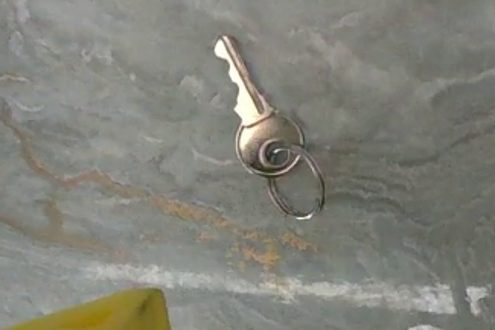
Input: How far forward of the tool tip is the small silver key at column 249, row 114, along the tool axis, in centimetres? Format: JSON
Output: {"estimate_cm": 4.0}
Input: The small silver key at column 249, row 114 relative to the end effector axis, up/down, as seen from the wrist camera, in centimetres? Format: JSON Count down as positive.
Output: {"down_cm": -1.4}
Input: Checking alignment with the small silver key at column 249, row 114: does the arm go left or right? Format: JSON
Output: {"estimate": "left"}
